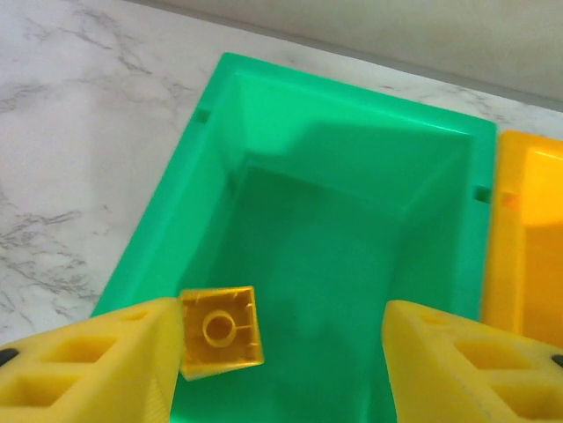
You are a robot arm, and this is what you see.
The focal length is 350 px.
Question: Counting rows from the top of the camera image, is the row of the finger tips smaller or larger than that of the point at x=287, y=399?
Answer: Smaller

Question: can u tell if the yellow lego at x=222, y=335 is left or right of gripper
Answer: left

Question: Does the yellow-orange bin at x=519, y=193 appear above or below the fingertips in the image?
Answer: Above

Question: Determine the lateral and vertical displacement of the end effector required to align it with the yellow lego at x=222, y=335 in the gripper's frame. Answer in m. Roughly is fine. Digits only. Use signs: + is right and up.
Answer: -0.03, -0.04

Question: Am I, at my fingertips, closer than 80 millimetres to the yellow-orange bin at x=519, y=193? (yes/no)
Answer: No

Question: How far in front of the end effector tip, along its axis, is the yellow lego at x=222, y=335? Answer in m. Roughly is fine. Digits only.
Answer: 0.03

